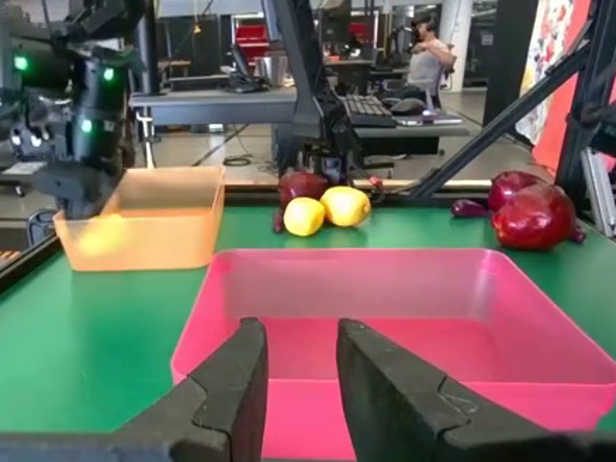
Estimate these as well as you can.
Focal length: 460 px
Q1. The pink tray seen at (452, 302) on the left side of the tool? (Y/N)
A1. N

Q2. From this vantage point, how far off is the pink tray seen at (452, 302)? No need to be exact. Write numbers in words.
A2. seventeen inches

